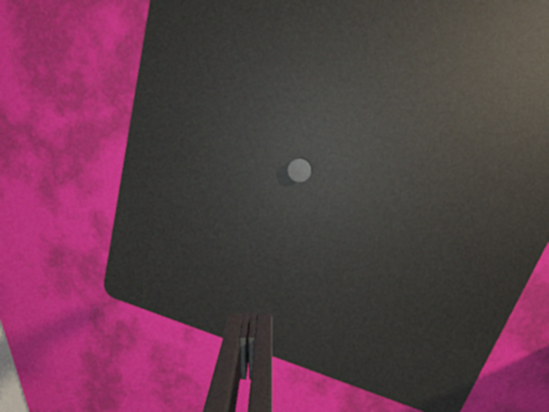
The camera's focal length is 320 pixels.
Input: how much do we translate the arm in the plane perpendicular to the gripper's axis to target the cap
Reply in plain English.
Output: Pointing the fingers straight at the cap calls for a shift of 1.4 inches to the right and 2.4 inches up.
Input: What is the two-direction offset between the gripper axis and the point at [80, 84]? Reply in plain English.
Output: Before approaching the point at [80, 84], the arm must first move 7.9 inches to the left and 6.0 inches up.
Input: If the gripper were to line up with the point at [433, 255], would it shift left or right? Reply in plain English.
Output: The point at [433, 255] lies to the gripper's right.
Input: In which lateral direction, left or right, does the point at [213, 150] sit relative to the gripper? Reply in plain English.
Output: In this image, the point at [213, 150] sits on the gripper's left.
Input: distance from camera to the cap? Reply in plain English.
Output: The cap appears at a camera distance of 12.4 inches.
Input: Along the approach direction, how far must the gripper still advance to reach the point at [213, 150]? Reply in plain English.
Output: Along the tool axis, the point at [213, 150] sits beyond the tool tip by 8.5 inches.
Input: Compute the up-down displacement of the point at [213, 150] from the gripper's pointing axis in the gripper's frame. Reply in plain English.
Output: The gripper's vertical error to the point at [213, 150], expressed in its own frame, is 3.1 inches up.
